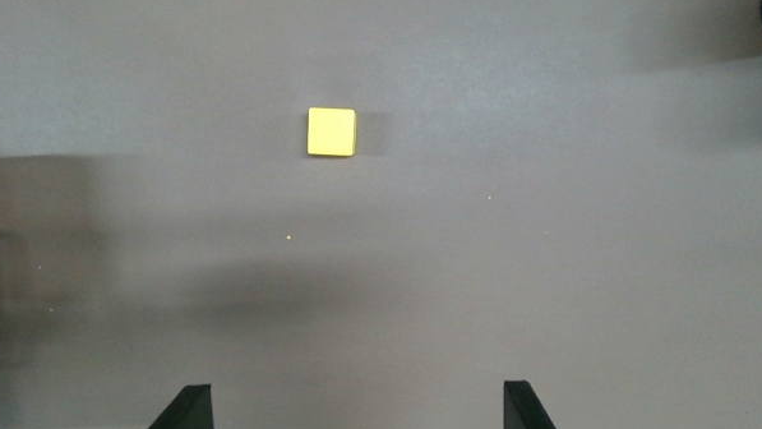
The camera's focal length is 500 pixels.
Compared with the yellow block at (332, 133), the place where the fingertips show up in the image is lower.
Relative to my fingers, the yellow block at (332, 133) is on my left.
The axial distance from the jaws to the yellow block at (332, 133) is 38.0 centimetres.
